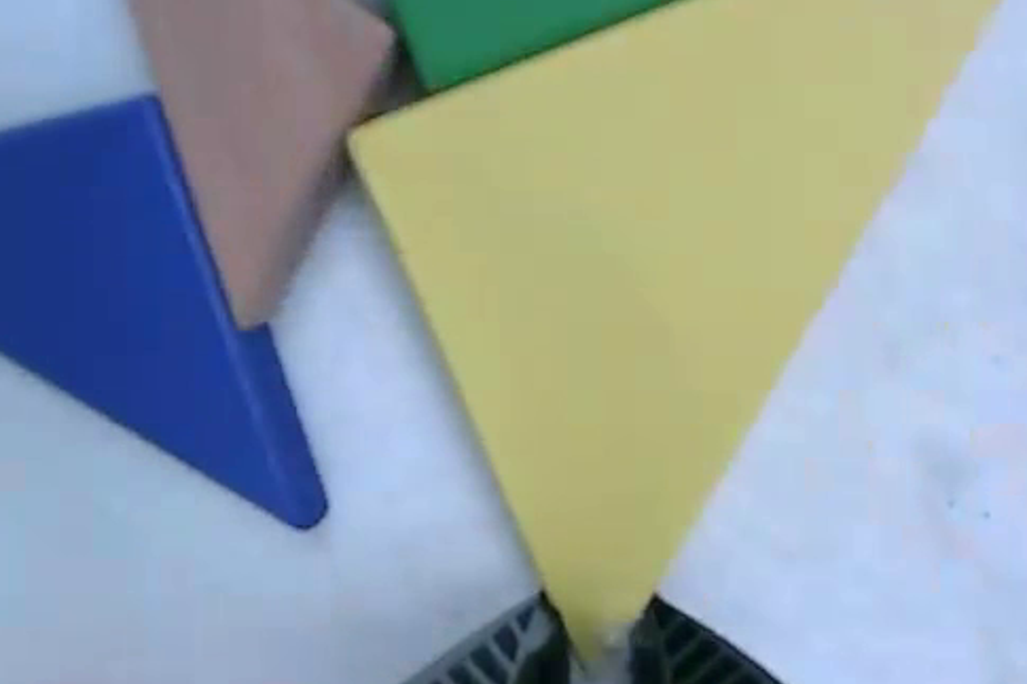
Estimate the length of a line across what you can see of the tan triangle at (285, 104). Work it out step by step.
True span: about 2.3 cm
Opposite edges: (175, 141), (392, 69)
Span in the image = sqrt((392 - 175)^2 + (141 - 69)^2) = 229 px
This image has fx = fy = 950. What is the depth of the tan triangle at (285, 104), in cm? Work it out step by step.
Distance from the camera = focal length * true span / span in the image = 950 * 2.3 / 229 = 9.5 cm
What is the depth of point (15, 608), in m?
0.12
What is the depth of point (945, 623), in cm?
12.2
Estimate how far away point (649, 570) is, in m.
0.11
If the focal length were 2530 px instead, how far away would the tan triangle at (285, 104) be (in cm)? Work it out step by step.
Distance from the camera = focal length * true span / span in the image = 2530 * 2.3 / 229 = 25.4 cm
